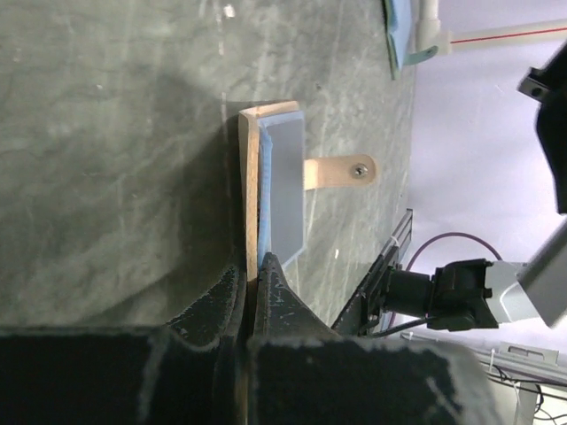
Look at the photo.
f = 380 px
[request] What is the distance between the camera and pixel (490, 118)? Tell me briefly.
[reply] The distance from the camera to pixel (490, 118) is 69.7 cm.
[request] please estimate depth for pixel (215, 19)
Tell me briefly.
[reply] In camera coordinates, pixel (215, 19) has a depth of 16.9 cm.
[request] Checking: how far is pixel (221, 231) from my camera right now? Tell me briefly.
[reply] In this image, the depth of pixel (221, 231) is roughly 19.1 cm.
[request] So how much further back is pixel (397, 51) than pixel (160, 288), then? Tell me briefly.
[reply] From the viewpoint, pixel (397, 51) is farther than pixel (160, 288) by approximately 32.0 cm.
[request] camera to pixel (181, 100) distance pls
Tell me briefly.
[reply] The range from the camera to pixel (181, 100) is 15.5 cm.
